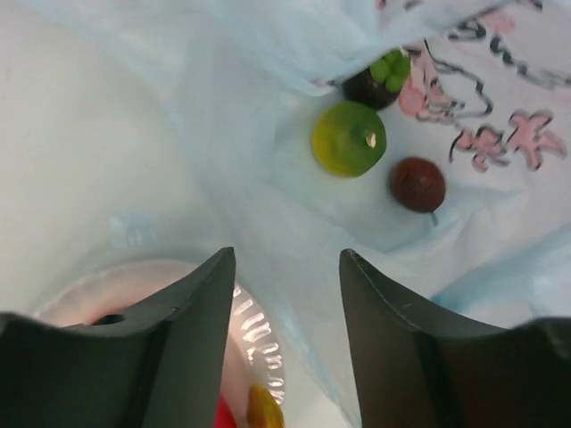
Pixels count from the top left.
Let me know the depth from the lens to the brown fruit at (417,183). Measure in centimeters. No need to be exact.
Depth: 38cm.
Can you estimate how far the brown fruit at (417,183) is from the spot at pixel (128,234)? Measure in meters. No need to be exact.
They're about 0.29m apart.
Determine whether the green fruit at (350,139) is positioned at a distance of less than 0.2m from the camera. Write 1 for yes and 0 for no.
0
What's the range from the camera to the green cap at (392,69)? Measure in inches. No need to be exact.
About 14in.
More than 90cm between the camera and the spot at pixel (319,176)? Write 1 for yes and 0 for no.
0
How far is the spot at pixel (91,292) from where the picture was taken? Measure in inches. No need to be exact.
That's 10in.
